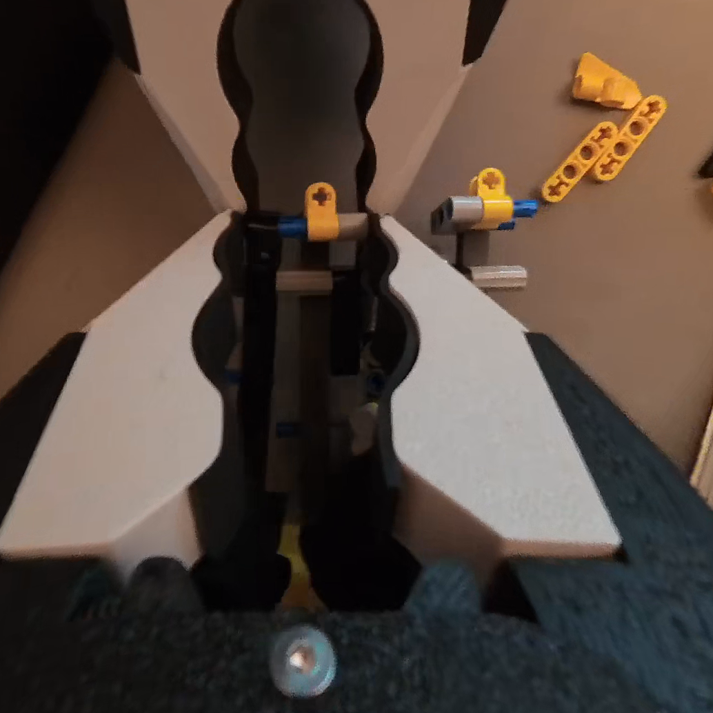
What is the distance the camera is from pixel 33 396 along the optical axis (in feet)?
0.26

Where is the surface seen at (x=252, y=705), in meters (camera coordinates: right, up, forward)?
(-0.009, -0.029, 0.051)

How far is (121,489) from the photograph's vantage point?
70mm

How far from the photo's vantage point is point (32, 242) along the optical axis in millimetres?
182

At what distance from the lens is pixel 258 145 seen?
17.8 cm

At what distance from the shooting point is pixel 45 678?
0.05m

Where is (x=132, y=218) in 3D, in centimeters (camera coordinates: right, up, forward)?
(-7.9, 4.9, 18.1)

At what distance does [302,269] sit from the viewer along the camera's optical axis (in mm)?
152

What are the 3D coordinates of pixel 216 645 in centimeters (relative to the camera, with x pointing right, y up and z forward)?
(-1.3, -2.6, 5.4)

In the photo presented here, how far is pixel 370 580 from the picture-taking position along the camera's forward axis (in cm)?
16.0

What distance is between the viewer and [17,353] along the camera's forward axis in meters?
0.19

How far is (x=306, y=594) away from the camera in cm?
15.9
